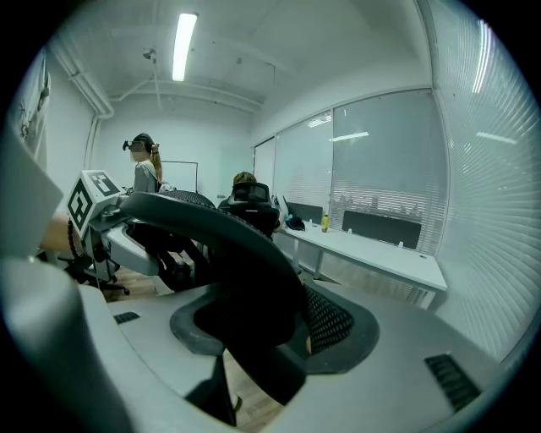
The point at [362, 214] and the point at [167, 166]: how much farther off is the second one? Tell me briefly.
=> Roughly 0.79 m farther from the camera.
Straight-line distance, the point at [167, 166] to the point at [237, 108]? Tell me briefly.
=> 2.26 m or so.
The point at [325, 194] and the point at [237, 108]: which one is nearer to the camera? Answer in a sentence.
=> The point at [325, 194] is in front.
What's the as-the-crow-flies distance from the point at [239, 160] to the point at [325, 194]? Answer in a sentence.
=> I'd say 2.41 m.
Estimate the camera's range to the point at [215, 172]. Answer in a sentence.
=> The depth is 2.83 m.
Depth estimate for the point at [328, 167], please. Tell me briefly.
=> Maybe 1.51 m.
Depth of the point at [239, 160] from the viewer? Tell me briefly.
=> Close to 3.05 m.
